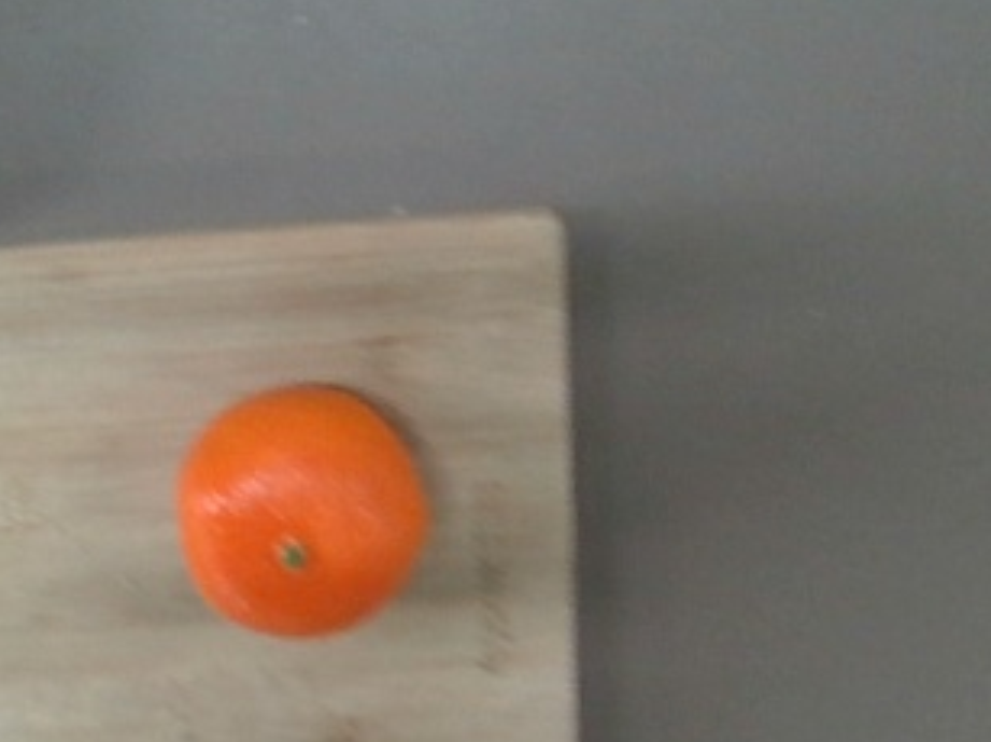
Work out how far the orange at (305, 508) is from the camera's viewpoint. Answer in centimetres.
35.4 centimetres

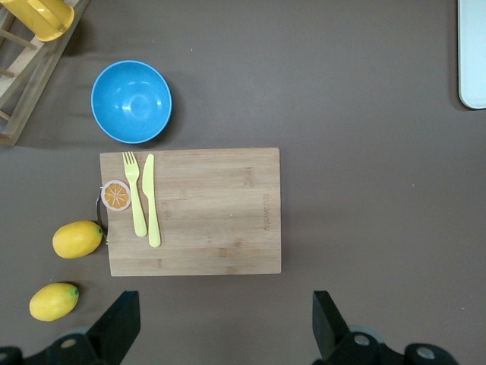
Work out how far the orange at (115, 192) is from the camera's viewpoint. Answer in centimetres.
54.1 centimetres

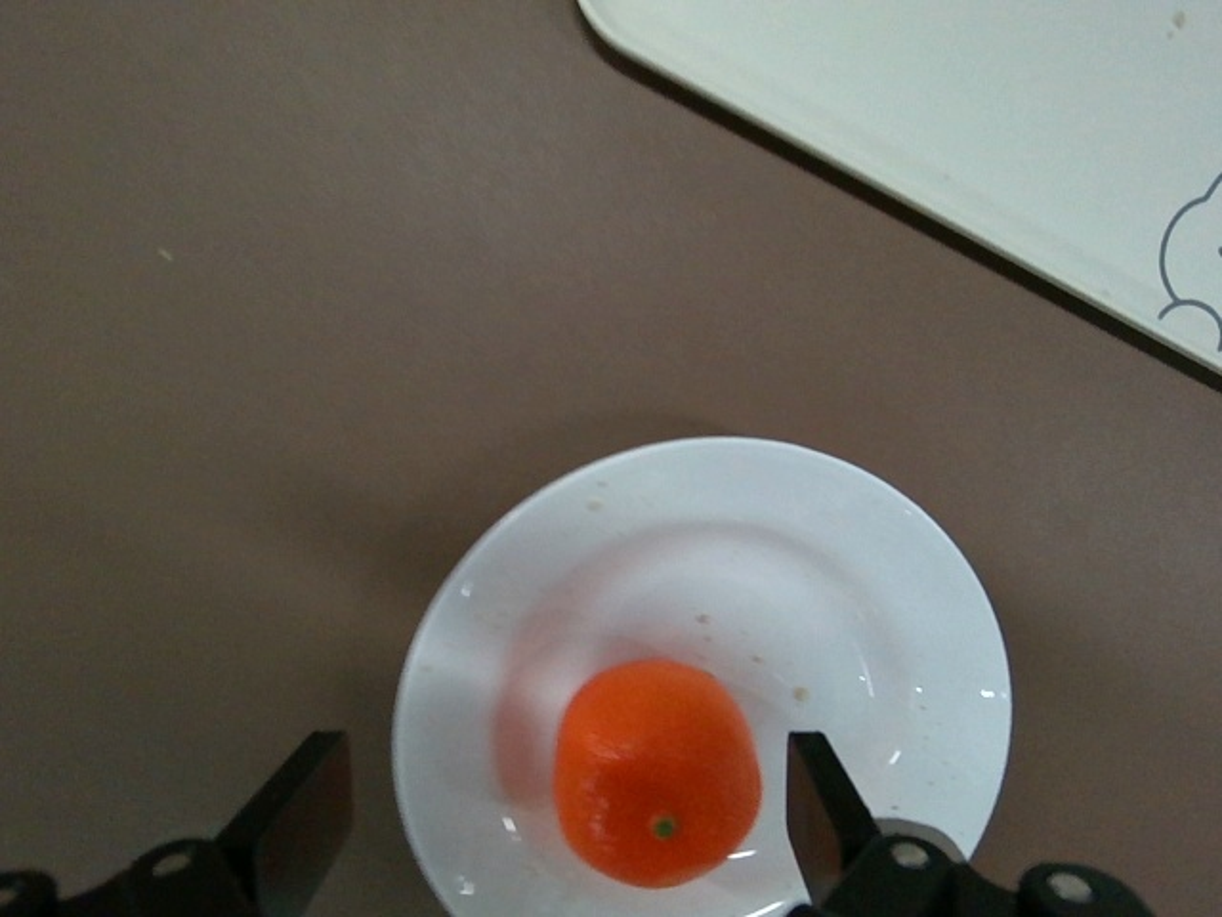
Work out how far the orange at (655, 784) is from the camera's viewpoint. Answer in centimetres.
22.7 centimetres

